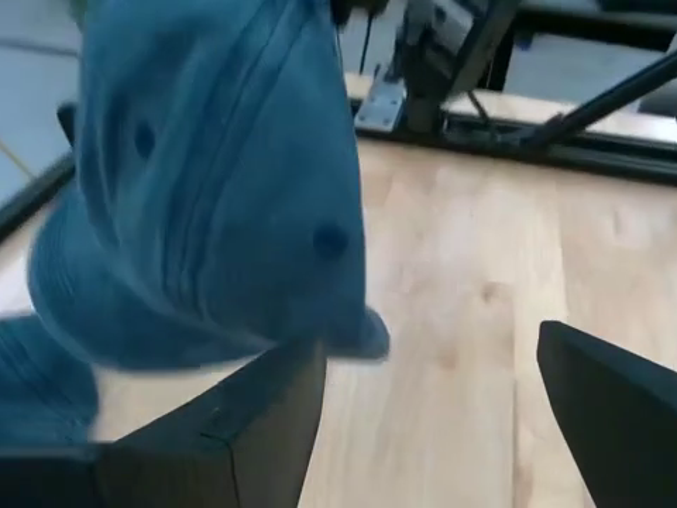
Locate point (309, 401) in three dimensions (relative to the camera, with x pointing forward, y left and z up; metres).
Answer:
(0.092, 0.006, -0.029)

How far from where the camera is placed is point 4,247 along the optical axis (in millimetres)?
470

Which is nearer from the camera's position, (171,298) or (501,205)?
(171,298)

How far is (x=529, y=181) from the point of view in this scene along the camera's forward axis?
0.528 m

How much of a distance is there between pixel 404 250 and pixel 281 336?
319mm

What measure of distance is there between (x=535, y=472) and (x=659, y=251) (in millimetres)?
287

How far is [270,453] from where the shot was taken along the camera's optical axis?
7.2 centimetres

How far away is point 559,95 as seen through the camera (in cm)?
84.9

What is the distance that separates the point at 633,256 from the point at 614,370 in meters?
0.447

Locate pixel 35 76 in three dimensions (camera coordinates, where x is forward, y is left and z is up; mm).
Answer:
(2674, 1649, 971)

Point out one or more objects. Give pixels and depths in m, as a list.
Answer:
- hat (212,198): 0.129 m

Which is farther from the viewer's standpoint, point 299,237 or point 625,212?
point 625,212

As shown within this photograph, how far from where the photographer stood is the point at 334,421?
33.2 centimetres

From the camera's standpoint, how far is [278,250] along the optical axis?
0.132 metres

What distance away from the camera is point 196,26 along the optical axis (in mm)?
123

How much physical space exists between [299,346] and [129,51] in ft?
0.325

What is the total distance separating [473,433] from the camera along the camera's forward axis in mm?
320

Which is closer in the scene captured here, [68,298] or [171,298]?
[171,298]
